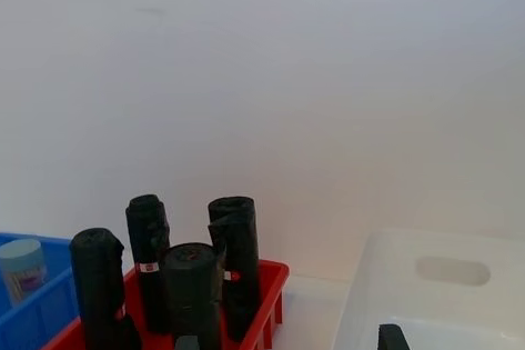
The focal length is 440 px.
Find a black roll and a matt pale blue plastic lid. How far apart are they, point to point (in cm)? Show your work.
Black roll: at (114, 348), depth ≈ 39.6 cm
Matt pale blue plastic lid: at (18, 256), depth ≈ 50.8 cm
Gap in the image plane ≈ 17.1 cm
Depth gap = 50.8 − 39.6 = 11.2 cm
Straight-line distance = √(gap in the image plane² + depth gap²) = √(17.1² + 11.2²) = 20.4 cm
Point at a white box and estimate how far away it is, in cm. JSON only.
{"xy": [494, 309], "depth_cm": 47.8}
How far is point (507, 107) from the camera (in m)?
0.472
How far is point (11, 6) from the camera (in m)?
0.595
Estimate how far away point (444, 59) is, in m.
0.473
